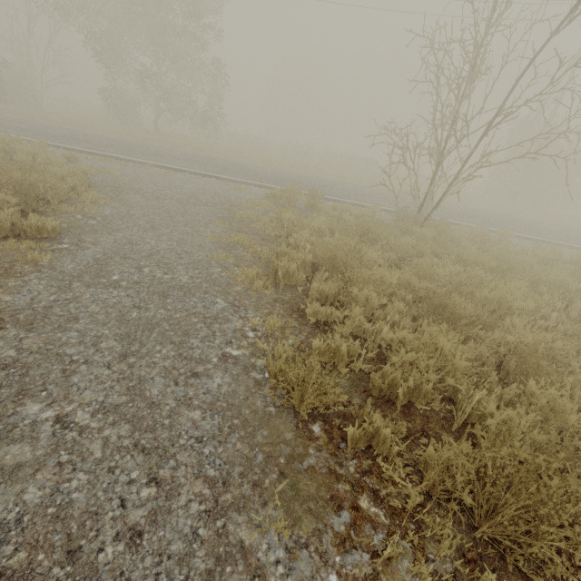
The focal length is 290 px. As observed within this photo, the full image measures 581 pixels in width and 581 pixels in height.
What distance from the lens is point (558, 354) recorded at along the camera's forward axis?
3.63 meters

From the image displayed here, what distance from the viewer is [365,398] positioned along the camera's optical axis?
297 centimetres

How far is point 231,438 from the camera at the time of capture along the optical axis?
2.33 metres

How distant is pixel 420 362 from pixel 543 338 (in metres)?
1.78

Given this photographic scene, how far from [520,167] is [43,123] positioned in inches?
1246

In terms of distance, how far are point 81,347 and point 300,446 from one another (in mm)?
2352

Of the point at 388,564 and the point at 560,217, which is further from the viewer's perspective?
the point at 560,217

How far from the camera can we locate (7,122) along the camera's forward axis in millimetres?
13945

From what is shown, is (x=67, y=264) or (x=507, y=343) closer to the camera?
(x=507, y=343)

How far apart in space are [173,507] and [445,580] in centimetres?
173

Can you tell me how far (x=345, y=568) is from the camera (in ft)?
5.71

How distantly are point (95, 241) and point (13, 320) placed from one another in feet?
7.97

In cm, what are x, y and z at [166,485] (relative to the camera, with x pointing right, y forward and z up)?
(-84, 196, -132)

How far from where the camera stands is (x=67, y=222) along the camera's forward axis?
564 cm

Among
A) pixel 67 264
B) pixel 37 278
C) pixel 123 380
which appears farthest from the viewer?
pixel 67 264

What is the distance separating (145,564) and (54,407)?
1415mm

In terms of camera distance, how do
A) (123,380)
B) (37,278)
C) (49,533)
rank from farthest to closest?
(37,278), (123,380), (49,533)

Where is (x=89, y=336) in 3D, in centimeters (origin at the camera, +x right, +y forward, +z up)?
(-212, 306, -48)

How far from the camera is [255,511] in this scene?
1.92 meters

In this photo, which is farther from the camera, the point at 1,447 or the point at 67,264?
the point at 67,264

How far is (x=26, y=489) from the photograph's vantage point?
71.1 inches
